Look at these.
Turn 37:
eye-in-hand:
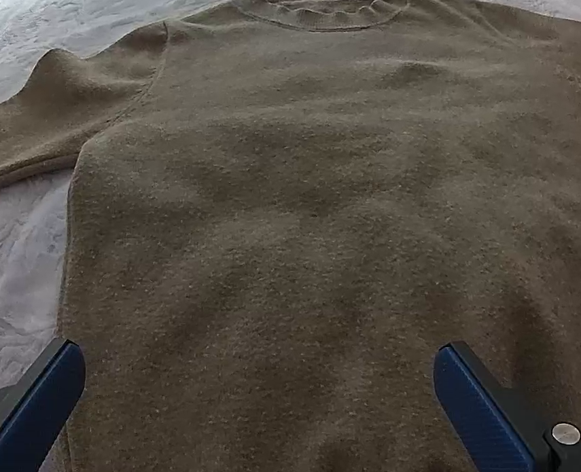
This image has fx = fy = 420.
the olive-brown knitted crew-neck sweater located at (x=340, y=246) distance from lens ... 213 mm
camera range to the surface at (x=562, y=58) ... 303 mm
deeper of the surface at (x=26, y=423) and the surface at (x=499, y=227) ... The surface at (x=499, y=227)
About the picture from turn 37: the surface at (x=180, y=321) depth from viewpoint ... 195 mm
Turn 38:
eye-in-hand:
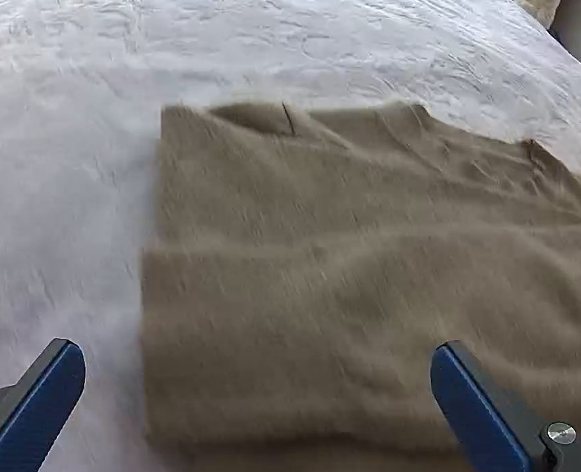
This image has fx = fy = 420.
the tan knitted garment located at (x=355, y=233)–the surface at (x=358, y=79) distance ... 181 mm
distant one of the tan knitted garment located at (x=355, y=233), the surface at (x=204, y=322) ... The tan knitted garment located at (x=355, y=233)
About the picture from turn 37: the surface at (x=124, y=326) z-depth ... 192 mm
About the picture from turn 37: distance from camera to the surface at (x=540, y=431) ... 68 mm
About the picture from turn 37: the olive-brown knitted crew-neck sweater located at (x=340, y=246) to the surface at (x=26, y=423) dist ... 168 mm
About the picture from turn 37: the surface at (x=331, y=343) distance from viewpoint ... 185 mm
